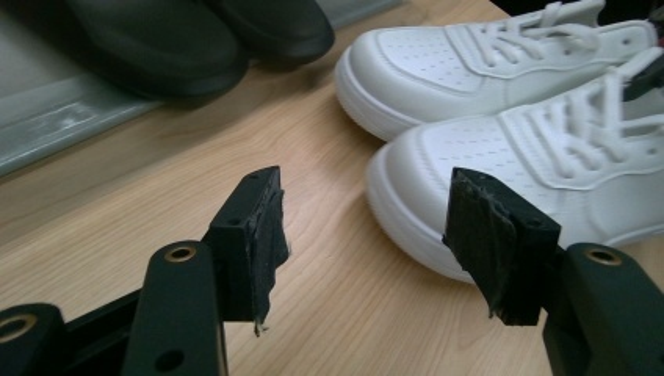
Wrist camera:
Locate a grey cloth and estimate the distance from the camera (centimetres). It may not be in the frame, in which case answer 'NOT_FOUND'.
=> NOT_FOUND
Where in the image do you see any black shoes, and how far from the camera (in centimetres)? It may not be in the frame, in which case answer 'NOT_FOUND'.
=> x=194, y=39, 22 cm
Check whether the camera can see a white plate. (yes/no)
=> no
